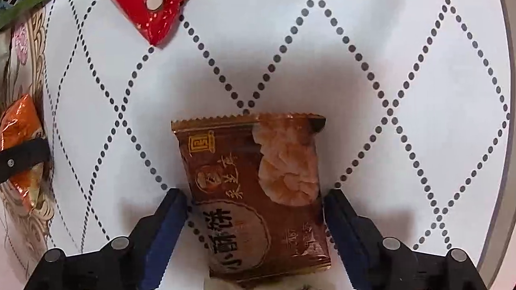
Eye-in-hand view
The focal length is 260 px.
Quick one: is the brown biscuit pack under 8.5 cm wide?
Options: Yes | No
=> Yes
